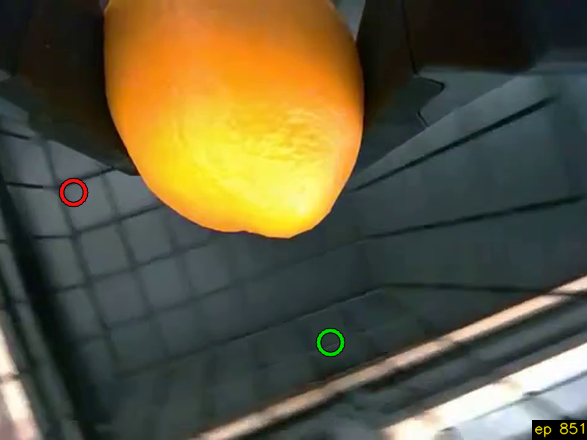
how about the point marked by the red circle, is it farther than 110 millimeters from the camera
yes
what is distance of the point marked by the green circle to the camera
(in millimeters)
I'd say 219 millimeters.
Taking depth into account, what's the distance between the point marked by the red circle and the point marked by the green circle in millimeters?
They're about 161 millimeters apart.
